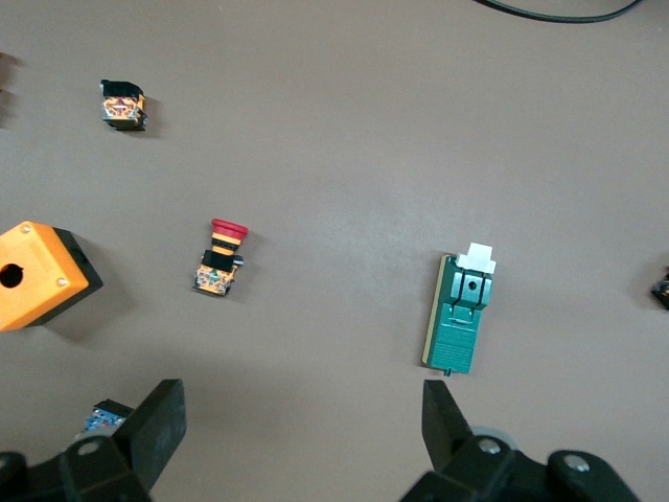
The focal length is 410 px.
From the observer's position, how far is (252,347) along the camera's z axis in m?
0.433

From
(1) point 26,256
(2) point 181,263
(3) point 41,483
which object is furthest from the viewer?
(2) point 181,263

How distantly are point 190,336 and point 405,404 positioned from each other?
242mm

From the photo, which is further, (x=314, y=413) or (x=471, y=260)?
(x=314, y=413)

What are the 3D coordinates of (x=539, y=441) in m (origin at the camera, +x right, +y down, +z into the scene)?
(0.226, 0.208, 0.449)

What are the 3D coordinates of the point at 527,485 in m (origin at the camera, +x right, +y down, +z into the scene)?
(0.048, 0.058, 0.100)

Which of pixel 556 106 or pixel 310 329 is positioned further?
pixel 556 106

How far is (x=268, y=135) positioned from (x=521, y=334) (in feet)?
1.187

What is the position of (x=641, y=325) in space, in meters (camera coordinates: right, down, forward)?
(0.354, 0.082, 0.468)

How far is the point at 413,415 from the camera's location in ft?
1.448

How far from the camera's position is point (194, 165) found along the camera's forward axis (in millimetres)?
442

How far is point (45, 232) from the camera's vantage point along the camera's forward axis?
377mm

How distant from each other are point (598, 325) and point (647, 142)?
23.1cm

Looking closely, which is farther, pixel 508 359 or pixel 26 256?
pixel 508 359

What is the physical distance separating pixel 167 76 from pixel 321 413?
0.406 m

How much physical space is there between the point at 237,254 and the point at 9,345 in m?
0.250

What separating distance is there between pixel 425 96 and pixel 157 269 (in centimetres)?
35.8

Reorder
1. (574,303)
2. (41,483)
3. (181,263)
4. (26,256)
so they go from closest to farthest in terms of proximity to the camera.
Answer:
1. (41,483)
2. (26,256)
3. (181,263)
4. (574,303)

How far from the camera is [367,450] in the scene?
0.435 m

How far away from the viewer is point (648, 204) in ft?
1.577

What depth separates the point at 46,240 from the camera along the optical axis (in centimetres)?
37.1

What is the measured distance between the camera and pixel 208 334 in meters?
0.431

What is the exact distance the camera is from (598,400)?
0.458 m
